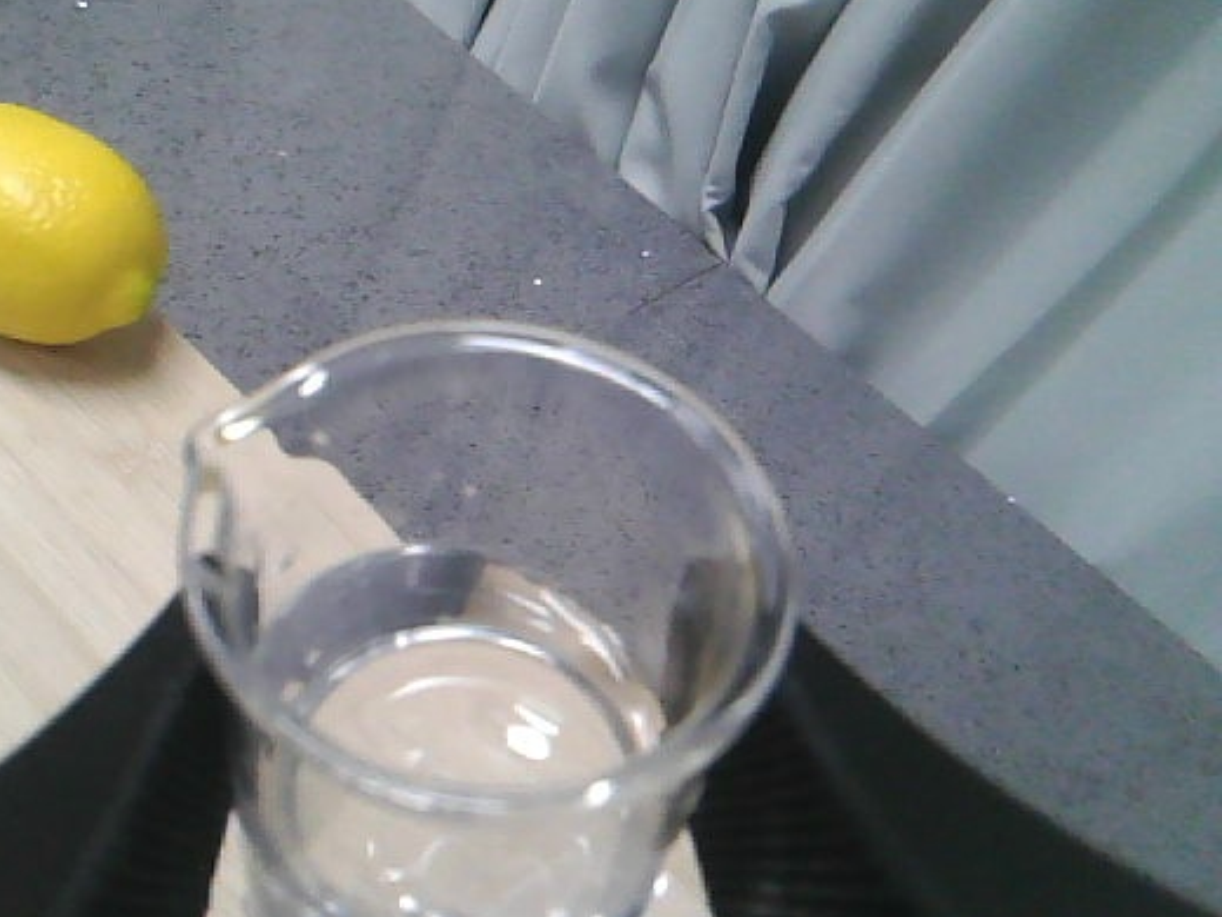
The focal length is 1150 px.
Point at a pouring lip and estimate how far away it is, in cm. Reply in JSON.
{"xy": [696, 739], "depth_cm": 8.7}
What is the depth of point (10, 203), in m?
0.317
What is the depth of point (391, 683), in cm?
14.7
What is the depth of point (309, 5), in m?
0.644
